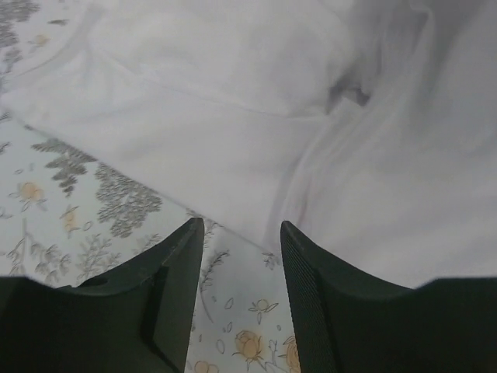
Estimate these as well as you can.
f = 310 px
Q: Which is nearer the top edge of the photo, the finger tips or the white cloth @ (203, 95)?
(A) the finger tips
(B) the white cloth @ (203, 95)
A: B
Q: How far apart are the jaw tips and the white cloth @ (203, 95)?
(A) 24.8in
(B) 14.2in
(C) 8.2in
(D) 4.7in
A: D
